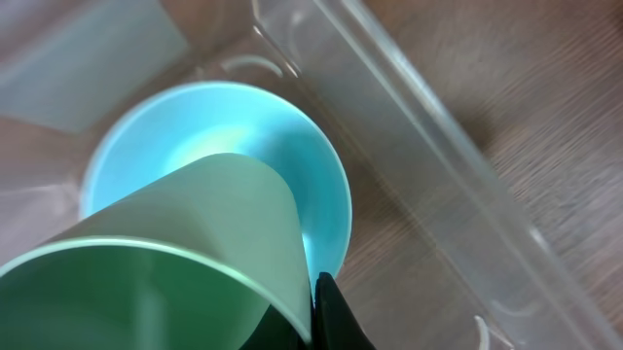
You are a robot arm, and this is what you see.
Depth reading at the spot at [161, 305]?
~12.2 cm
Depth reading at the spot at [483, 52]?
~21.8 cm
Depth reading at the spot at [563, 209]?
~22.5 cm
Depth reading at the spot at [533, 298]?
~22.6 cm
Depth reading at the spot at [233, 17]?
~20.5 cm
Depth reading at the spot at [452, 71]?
~21.6 cm
